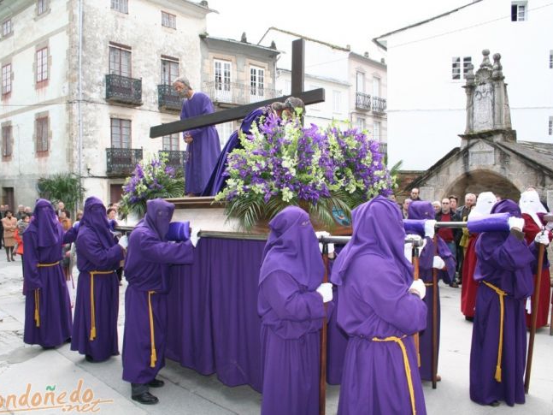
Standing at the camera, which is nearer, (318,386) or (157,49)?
(318,386)

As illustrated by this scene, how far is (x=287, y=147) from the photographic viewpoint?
425 centimetres

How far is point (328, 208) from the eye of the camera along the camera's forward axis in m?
4.48

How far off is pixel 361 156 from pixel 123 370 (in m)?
3.14

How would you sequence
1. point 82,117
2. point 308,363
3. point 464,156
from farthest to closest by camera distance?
point 82,117, point 464,156, point 308,363

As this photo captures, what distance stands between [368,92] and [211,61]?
14.1 metres

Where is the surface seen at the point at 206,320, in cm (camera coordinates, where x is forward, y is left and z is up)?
(492, 72, -116)

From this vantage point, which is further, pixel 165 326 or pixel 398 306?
pixel 165 326

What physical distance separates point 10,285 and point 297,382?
10.0 meters

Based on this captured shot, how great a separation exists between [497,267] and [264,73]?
78.5 ft

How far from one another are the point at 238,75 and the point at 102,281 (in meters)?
21.3

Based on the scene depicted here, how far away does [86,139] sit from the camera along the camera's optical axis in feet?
66.5

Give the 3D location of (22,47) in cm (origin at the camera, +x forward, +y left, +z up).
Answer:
(2271, 1209, 762)

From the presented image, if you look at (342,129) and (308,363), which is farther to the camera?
(342,129)

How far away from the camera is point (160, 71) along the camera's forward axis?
74.4 ft

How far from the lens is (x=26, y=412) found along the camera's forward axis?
14.8 feet

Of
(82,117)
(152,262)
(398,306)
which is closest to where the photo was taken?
(398,306)

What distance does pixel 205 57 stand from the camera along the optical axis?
2447 centimetres

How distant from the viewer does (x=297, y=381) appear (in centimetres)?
351

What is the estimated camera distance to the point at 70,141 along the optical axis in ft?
66.0

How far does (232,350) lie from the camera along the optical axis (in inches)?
183

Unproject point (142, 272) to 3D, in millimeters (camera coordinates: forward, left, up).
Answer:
(4732, 1331, -644)

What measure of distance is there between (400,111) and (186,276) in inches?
752
